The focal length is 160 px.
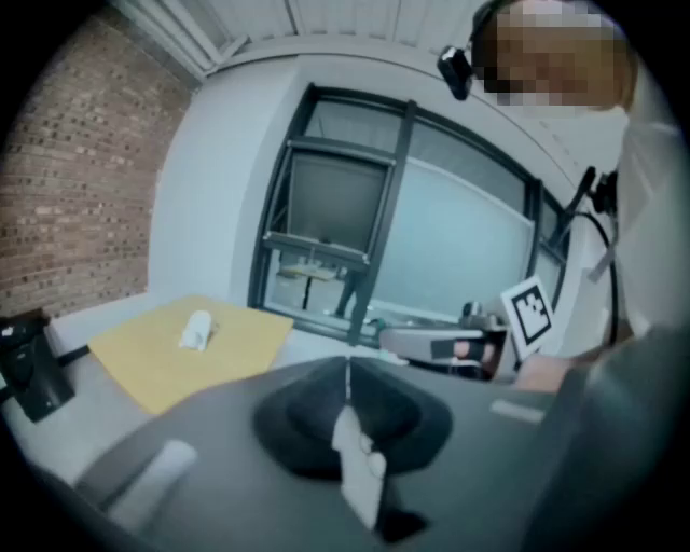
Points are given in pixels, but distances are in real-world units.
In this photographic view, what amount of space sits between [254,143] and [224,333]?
3.831 feet

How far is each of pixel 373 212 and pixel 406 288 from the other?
2.572ft

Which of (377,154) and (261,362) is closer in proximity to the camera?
(261,362)

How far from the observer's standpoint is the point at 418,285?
5.005ft

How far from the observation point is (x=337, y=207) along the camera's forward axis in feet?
4.579

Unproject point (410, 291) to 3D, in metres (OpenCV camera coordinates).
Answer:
(0.627, 0.158, 1.540)

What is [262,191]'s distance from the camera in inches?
42.26

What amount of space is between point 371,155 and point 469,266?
4.724ft

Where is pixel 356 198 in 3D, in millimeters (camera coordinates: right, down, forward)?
(84, -672, 1340)

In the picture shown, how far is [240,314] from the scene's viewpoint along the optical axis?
68.5cm

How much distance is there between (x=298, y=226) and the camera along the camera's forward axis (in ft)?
5.009

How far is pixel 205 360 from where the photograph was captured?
365 millimetres

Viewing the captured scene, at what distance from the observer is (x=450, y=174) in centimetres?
128.0

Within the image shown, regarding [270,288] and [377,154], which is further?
[270,288]

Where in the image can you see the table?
(151,361)

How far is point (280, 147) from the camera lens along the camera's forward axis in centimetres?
105.5

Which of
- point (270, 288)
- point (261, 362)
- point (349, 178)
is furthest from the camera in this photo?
point (270, 288)

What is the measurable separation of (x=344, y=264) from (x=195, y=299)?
95.5 centimetres
